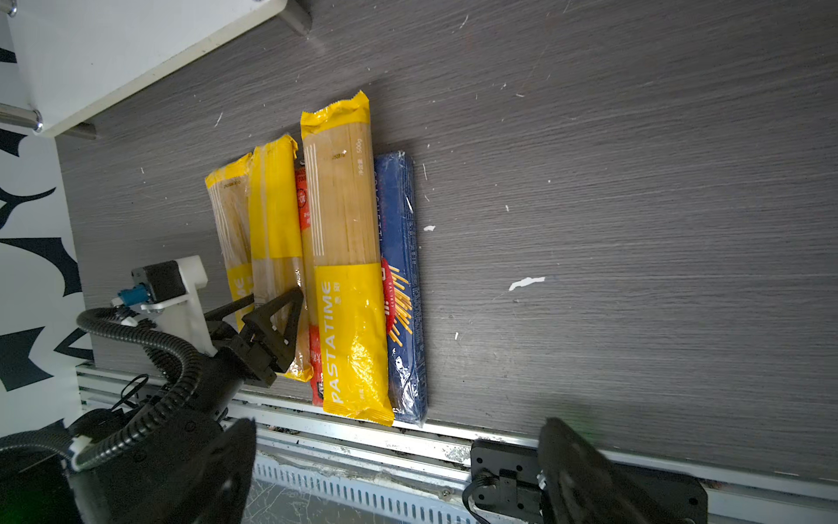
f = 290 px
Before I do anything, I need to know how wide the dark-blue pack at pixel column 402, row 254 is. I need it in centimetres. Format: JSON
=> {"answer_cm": 3.8}
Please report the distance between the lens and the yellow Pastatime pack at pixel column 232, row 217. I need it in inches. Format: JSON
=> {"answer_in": 15.5}
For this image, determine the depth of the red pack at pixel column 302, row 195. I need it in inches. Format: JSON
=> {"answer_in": 13.8}
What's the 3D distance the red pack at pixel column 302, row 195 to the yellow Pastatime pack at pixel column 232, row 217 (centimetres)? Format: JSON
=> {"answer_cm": 11.8}
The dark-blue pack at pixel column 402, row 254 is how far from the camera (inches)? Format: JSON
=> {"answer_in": 12.1}
